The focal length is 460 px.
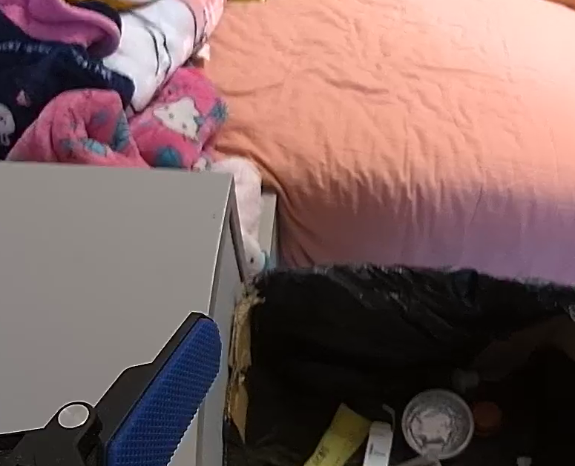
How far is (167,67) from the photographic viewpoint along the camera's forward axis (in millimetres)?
670

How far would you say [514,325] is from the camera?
0.390 meters

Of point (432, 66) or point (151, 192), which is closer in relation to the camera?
point (151, 192)

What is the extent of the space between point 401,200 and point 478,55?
0.464 metres

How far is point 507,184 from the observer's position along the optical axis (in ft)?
2.372

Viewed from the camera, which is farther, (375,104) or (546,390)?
(375,104)

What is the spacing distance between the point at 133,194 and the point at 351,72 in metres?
0.660

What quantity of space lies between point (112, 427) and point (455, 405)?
1.565ft

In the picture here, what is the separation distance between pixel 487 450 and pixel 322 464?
18.9 cm

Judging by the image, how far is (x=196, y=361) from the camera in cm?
10.5

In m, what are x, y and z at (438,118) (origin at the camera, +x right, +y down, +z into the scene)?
(0.279, -0.216, 0.802)

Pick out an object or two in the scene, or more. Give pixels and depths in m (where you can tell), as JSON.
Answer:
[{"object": "white cabinet", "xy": [12, 293]}, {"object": "black liner", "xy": [420, 281], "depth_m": 0.389}, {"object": "yellow packet", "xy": [327, 459], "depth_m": 0.461}, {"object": "orange sheet", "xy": [479, 100], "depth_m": 0.829}, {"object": "round foil lid", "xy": [438, 422], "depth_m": 0.461}]

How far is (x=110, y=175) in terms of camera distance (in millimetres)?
333

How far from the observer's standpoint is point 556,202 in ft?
2.361

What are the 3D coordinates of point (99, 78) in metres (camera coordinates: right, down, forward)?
(-0.217, -0.162, 0.455)

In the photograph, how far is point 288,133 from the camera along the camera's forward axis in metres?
0.754

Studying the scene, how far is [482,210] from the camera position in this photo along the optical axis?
0.739 metres

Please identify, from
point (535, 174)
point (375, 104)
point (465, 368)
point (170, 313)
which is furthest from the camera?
point (375, 104)
